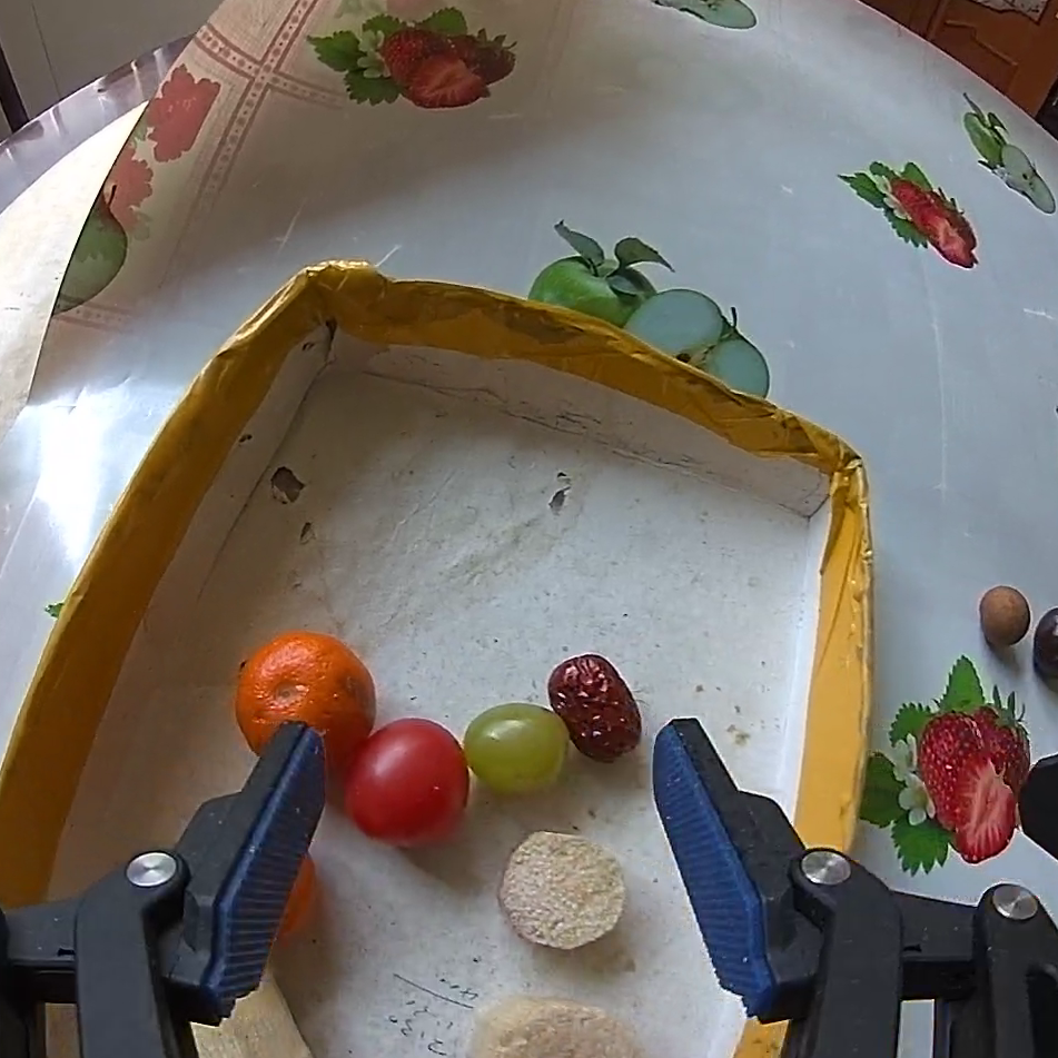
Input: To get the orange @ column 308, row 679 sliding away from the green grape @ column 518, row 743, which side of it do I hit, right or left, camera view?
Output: Right
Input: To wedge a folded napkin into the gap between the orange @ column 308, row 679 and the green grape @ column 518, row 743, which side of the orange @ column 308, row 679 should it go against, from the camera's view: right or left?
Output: Right
